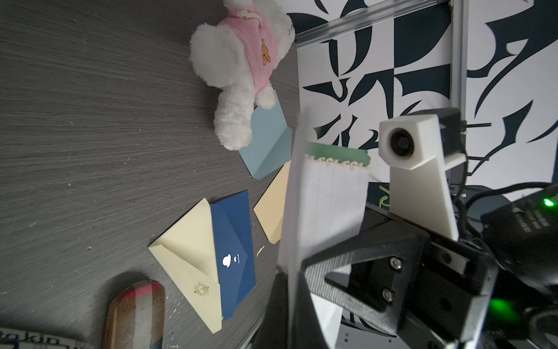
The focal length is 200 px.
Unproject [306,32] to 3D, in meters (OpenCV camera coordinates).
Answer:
(0.097, -0.454, 0.677)

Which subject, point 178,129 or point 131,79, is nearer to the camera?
point 131,79

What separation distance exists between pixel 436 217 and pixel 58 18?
389 mm

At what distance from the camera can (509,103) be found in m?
0.474

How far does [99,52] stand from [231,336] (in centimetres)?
50.6

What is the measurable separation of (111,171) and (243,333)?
1.379 ft

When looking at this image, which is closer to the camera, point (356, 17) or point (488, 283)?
point (488, 283)

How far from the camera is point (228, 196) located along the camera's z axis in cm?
42.3

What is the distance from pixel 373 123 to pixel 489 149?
294 mm

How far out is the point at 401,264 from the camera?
128 millimetres

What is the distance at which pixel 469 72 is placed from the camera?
502 millimetres

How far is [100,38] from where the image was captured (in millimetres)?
246

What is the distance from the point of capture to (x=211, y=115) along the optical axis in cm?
38.4

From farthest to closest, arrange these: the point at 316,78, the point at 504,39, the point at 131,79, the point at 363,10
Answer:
the point at 316,78
the point at 363,10
the point at 504,39
the point at 131,79

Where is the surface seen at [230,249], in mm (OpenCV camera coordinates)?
(-93, 135, 399)

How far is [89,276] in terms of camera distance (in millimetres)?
244

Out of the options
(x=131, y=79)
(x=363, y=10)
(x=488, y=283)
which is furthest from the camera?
(x=363, y=10)

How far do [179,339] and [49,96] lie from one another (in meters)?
0.354

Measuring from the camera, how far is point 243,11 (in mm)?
320

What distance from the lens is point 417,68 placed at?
55.8 cm

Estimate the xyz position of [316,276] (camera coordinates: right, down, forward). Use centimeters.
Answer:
(2.2, 5.4, 11.5)

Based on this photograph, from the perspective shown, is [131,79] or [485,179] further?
[485,179]

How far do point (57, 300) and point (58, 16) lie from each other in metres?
0.278
